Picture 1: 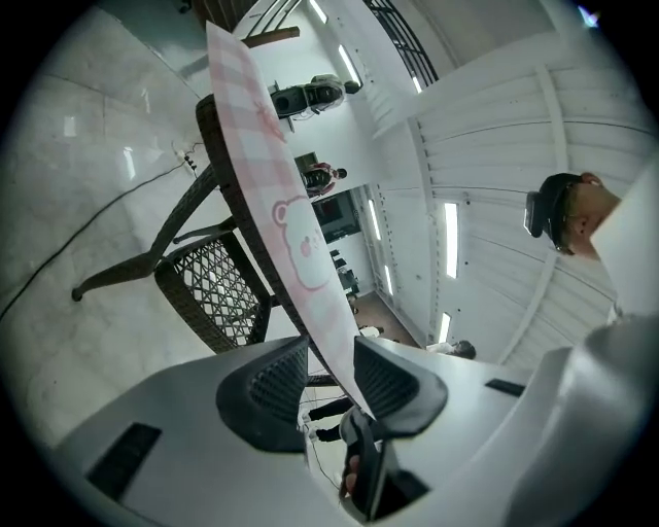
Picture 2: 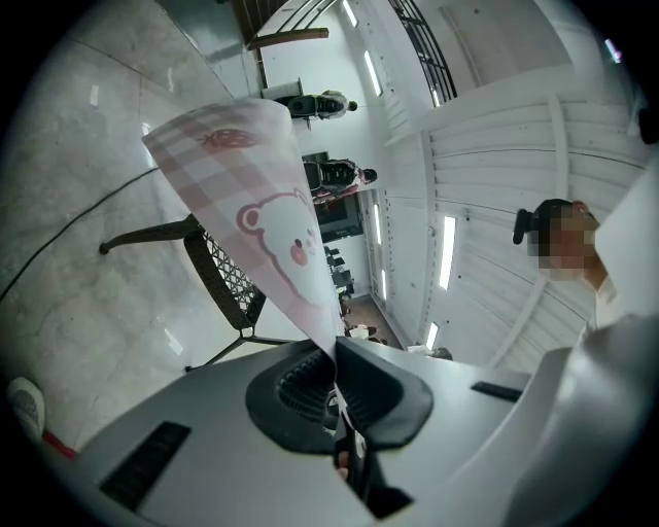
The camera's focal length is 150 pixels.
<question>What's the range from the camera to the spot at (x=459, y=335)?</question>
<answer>2.42 meters</answer>
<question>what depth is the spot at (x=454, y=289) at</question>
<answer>2.40 meters</answer>
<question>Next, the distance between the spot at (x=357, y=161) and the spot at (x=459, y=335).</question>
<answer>4.16 meters</answer>
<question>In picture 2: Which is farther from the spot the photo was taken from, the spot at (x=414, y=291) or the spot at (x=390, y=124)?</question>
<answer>The spot at (x=414, y=291)</answer>
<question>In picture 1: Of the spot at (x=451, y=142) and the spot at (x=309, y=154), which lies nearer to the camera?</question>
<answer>The spot at (x=451, y=142)</answer>
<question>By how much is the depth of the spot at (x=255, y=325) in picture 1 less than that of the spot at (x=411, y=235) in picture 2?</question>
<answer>2.71 meters</answer>
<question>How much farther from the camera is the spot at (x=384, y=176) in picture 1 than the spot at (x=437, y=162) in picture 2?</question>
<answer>1.33 meters</answer>
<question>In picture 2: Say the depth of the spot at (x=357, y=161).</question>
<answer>2.95 meters</answer>
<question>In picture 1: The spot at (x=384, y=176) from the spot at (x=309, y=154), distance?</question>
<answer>1.78 meters</answer>
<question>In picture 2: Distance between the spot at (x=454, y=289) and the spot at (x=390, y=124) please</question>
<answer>3.49 meters</answer>
